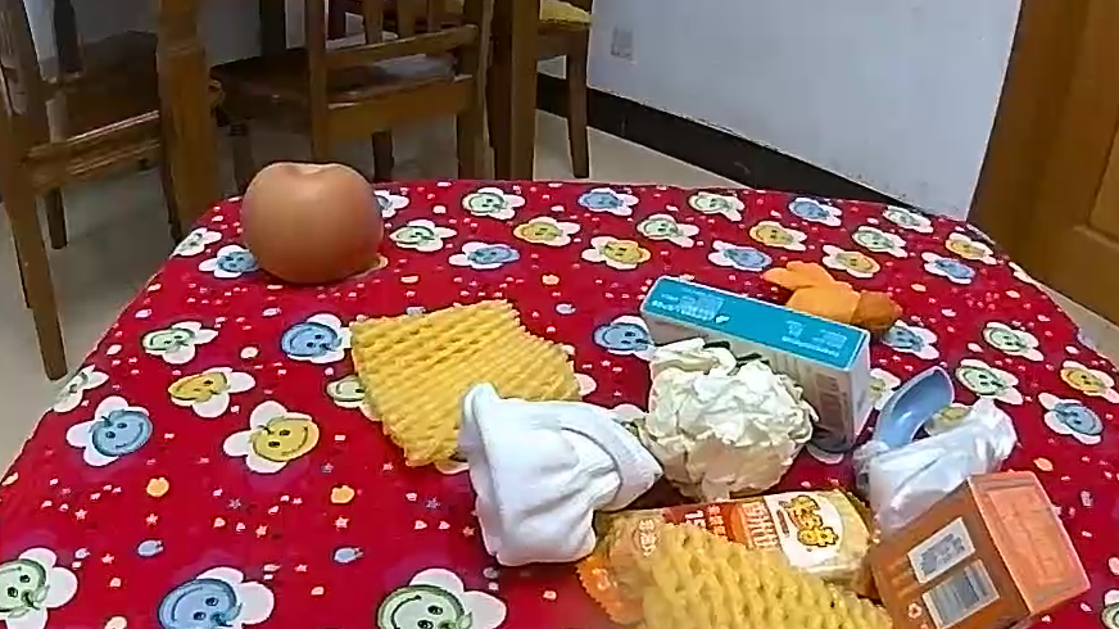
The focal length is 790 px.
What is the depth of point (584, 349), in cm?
35.8
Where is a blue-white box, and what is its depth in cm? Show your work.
Location: (759, 333)
Edge pixels: (681, 278), (868, 411)
Size in the image = √((868 - 681)² + (411 - 278)²) = 229 px
Physical size ≈ 8.9 cm
Distance = focal length × physical size / size in the image = 790 × 8.9 / 229 = 30.7 cm
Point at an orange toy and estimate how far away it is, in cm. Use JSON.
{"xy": [838, 295], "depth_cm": 36.4}
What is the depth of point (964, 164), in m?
1.620
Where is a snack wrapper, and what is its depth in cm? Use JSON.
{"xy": [765, 528], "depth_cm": 24.4}
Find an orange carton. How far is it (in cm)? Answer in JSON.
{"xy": [978, 559], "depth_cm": 19.6}
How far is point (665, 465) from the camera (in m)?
0.265
